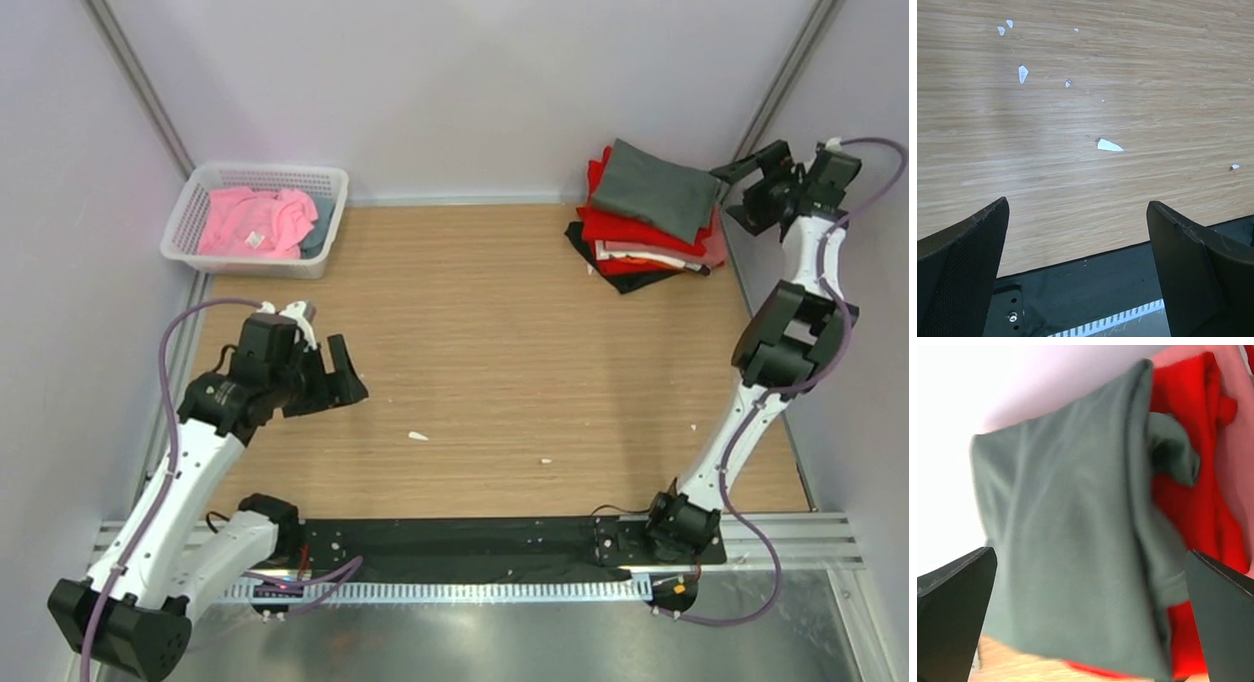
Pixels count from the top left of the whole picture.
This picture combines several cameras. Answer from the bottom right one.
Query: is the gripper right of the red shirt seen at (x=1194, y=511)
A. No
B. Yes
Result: A.
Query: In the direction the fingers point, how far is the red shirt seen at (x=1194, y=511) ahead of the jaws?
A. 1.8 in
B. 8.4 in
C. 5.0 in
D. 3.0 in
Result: A.
